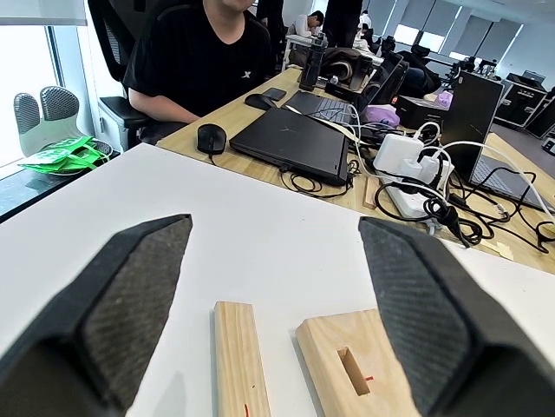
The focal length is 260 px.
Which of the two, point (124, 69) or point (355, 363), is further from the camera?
point (124, 69)

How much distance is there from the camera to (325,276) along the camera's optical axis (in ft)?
1.09

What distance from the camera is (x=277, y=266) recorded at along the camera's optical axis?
1.076 ft

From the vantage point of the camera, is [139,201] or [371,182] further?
[371,182]

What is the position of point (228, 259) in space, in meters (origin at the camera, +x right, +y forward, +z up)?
(-0.058, 0.320, -0.053)

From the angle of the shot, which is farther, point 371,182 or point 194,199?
point 371,182

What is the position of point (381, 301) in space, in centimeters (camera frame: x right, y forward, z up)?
(3.3, 8.1, -2.6)

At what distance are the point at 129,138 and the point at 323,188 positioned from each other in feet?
2.55

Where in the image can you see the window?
(27, 87)

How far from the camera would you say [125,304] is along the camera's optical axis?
0.06 meters

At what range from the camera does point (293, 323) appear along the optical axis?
0.27m

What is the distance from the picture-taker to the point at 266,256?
0.34 meters

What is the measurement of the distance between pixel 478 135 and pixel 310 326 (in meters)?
0.71

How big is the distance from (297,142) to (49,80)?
4.652ft

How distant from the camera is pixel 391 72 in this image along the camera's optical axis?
0.90 m

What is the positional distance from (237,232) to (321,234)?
126 millimetres

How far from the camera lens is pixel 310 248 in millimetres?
367

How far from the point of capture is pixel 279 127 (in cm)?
67.1
